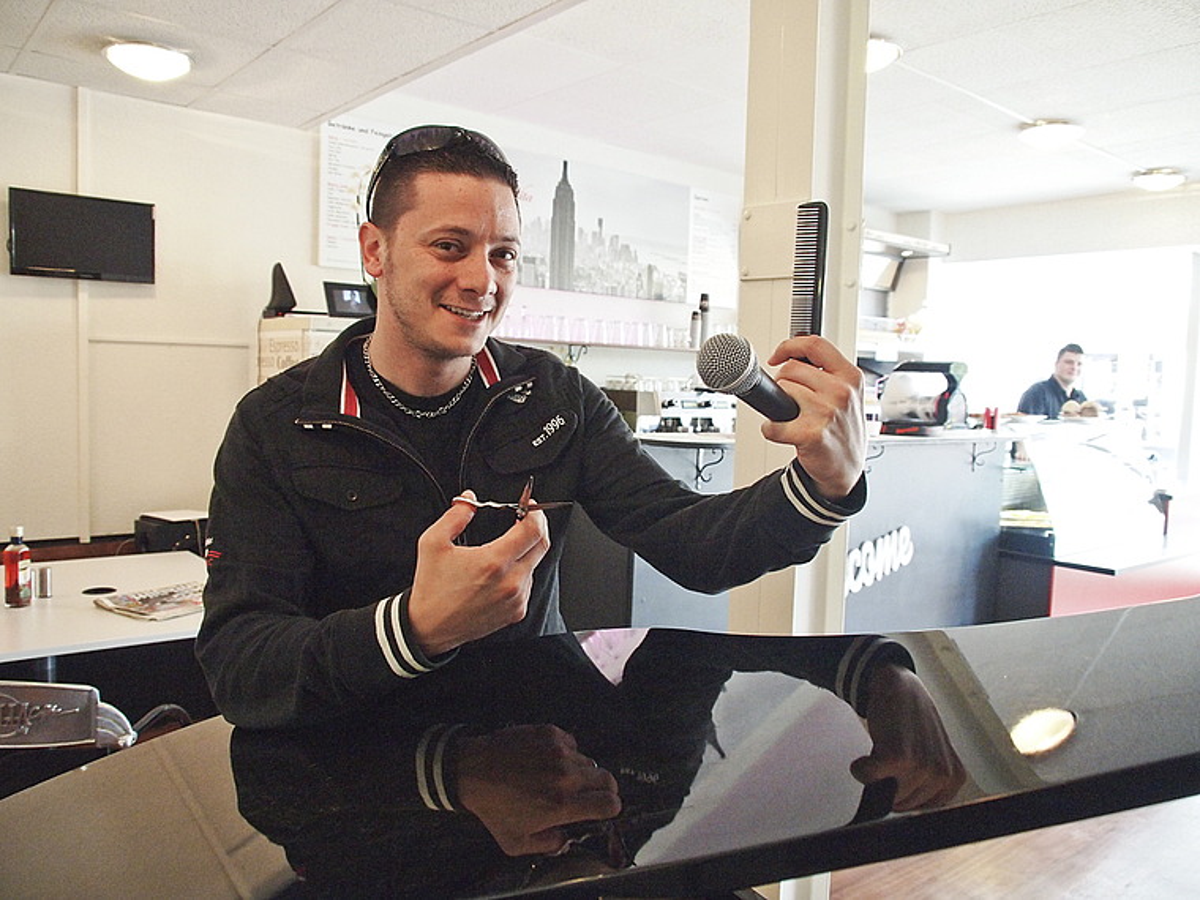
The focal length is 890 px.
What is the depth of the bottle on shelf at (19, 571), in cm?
258.0
